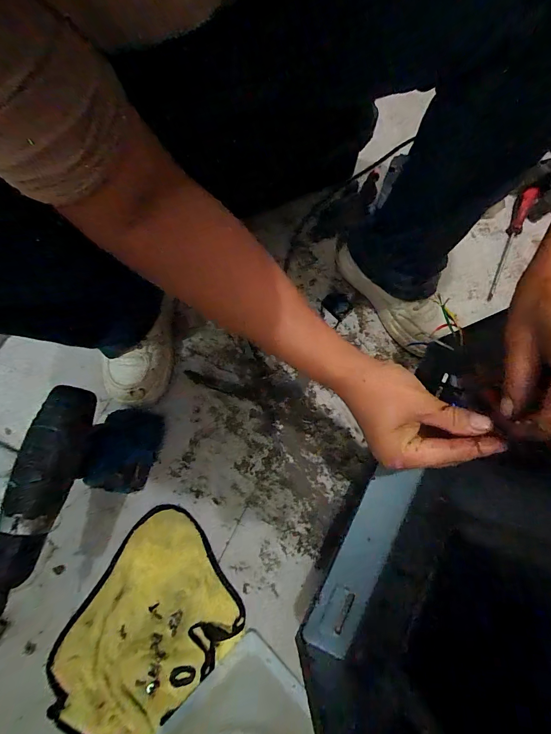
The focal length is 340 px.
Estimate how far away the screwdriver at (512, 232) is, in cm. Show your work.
Opposite edges: (538, 186), (486, 299)
Physical span across the line of sight ≈ 22.7 cm
Span in the image = √((538 - 486)² + (299 - 186)²) = 124 px
Depth = focal length × physical span / span in the image = 340 × 22.7 / 124 = 62.2 cm
